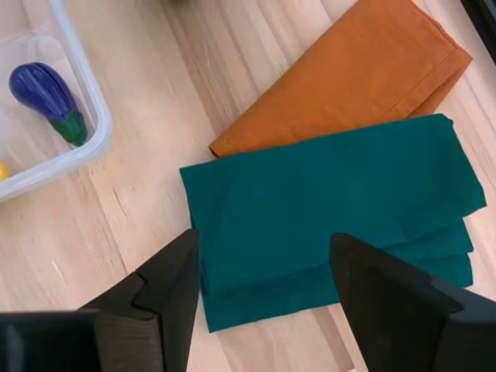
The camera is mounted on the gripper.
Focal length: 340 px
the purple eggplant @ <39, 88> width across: 3 centimeters
